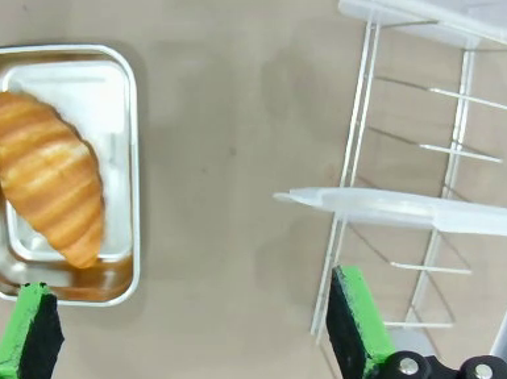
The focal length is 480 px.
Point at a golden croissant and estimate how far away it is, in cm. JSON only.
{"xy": [48, 169], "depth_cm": 32.7}
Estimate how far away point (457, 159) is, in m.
0.36
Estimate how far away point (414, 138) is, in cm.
35.4
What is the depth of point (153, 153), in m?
0.37
